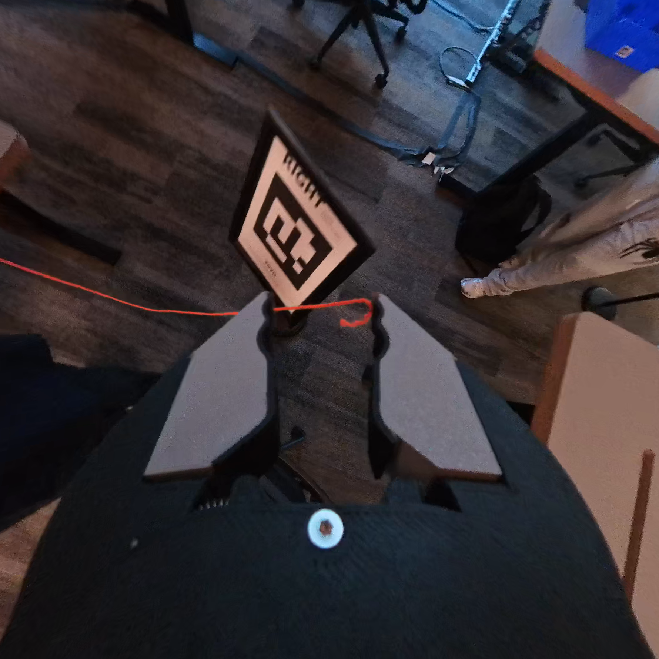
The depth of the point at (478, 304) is 68 inches.
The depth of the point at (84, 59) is 55 inches.
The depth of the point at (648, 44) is 39 inches.
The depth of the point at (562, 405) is 17 inches.
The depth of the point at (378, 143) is 67 inches.
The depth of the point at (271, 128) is 16 inches.
